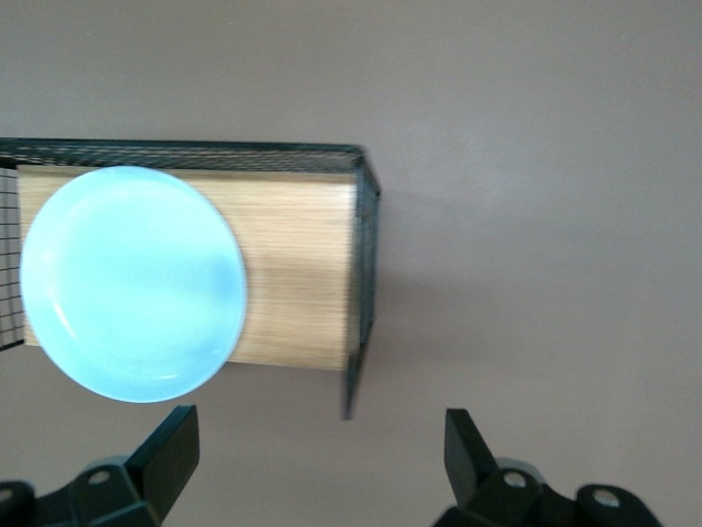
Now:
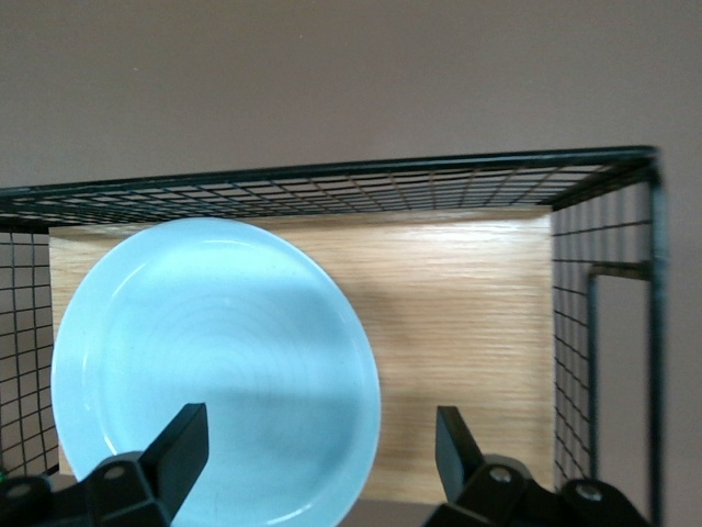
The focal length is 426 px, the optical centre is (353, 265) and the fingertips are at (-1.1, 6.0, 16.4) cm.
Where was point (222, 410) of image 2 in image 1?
[146, 300]
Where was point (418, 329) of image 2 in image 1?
[277, 251]
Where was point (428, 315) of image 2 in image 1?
[284, 242]
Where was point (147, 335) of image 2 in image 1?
[91, 247]
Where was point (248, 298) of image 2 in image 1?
[164, 224]
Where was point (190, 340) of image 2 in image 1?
[122, 253]
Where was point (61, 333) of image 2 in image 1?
[27, 244]
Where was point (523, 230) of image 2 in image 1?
[345, 189]
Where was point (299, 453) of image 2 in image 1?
[195, 331]
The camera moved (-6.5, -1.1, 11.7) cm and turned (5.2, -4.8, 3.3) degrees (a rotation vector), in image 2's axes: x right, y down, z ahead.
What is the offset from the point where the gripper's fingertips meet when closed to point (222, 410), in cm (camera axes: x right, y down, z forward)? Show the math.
Same point in image 1: (146, 300)
Lens distortion: small
Without the rotation = (146, 300) rotated by (-5.2, 4.8, -3.3) degrees = (190, 348)
Parallax in y = 348 - 410 = -62 px
Pixels from centre = 348 - 265 = 83 px
Depth = (focal length × move down - pixels from centre × move ahead) / parallax = (426 × (-1.1) - 83 × 11.7) / (-62) = (-468.6 - 971.1) / (-62) = -1439.7 / (-62) = 23.2 cm
Right of the camera = (x - centre x) × depth / focal length = (222 - 353) × 23.2 / 426 = -7.1 cm
Down from the camera = (y - centre y) × depth / focal length = (410 - 265) × 23.2 / 426 = 7.9 cm
Offset = (right, down, depth) - fingertips = (-7.1, 7.9, 23.2) - (-1.1, 6.0, 16.4) = (-6.0, 1.9, 6.8) cm
If I closed now, would that point be between the fingertips? no
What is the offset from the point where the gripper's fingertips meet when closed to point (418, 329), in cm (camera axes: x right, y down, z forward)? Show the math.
Same point in image 1: (277, 251)
Lens distortion: small
Without the rotation = (277, 251) rotated by (-5.2, 4.8, -3.3) degrees = (314, 293)
Parallax in x = 314 - 418 = -104 px
Pixels from centre = 314 - 353 = -39 px
Depth = (focal length × move right - pixels from centre × move ahead) / parallax = (426 × (-6.5) - (-39) × 11.7) / (-104) = (-2769 - (-456.3)) / (-104) = -2312.7 / (-104) = 22.2 cm
Right of the camera = (x - centre x) × depth / focal length = (418 - 353) × 22.2 / 426 = 3.4 cm
Down from the camera = (y - centre y) × depth / focal length = (329 - 265) × 22.2 / 426 = 3.3 cm
Offset = (right, down, depth) - fingertips = (3.4, 3.3, 22.2) - (-1.1, 6.0, 16.4) = (4.5, -2.7, 5.8) cm
If I closed now, would that point be between the fingertips? no
